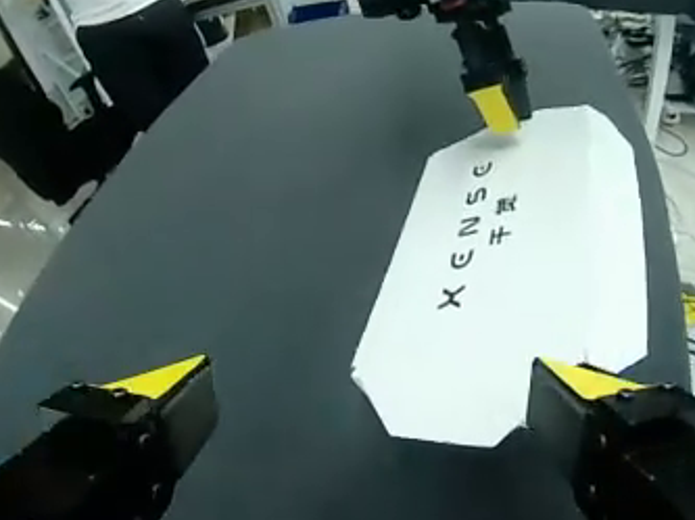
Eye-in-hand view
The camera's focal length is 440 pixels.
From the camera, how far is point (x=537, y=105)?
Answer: 430 mm.
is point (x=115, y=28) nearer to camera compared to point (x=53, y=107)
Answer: Yes.
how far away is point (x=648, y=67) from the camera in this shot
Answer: 1393 mm.
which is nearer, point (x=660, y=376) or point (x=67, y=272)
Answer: Point (x=660, y=376).
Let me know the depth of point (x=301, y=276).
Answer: 376 mm.
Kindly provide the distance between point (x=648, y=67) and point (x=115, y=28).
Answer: 2016 mm.
